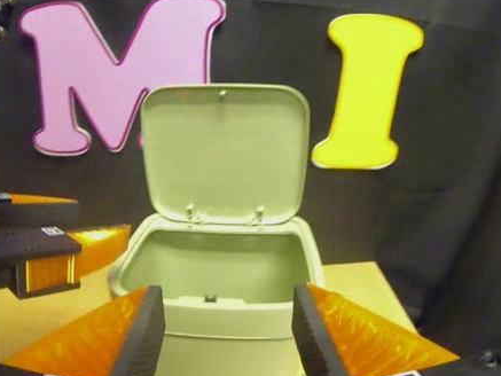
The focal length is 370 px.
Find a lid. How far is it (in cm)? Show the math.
Location: (227, 135)
Opposite edges: (143, 154), (307, 154)
Size in pixels = 307 - 143 = 164 px
Actual size ≈ 19.6 cm
Distance = focal length · actual size / size in pixels = 370 · 19.6 / 164 = 44.2 cm
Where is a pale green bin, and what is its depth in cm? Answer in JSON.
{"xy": [221, 244], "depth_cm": 47.1}
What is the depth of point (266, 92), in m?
0.400
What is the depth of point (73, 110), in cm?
59.3
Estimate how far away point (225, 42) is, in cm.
55.2
